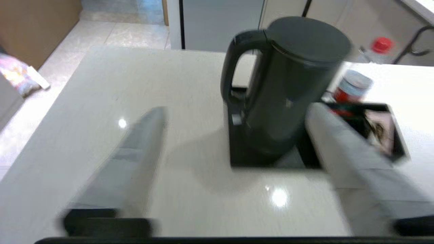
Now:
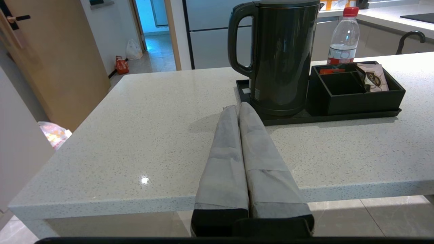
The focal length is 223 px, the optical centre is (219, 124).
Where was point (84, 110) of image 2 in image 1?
[51, 41]
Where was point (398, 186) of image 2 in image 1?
out of view
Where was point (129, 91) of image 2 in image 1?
[97, 78]
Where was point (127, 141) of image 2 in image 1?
[91, 172]
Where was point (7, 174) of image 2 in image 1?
out of view
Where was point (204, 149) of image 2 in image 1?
[179, 200]
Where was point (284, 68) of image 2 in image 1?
[285, 117]
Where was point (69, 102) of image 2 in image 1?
[30, 31]
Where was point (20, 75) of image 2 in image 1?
out of view
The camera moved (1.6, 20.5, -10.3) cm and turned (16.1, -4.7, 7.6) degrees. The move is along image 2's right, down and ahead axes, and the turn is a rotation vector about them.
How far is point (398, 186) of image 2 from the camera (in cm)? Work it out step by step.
Match in image 1: out of view, so can't triangulate
Estimated depth ≈ 37.5 cm
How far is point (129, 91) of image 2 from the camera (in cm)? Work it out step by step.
Match in image 1: (97, 78)
Lens distortion: small
With the camera's turn undone = (97, 78) rotated by (-16.1, 4.7, -7.6) degrees = (120, 156)
Shift in y = 156 − 91 = 65 px
Pixels from centre = 156 − 124 = 32 px
Depth = (focal length × move down − pixels from centre × move ahead) ÷ shift = (223 × 20.5 − 32 × (-10.3)) ÷ 65 = (4571.5 − (-329.6)) ÷ 65 = 4901.1 ÷ 65 = 75.4 cm
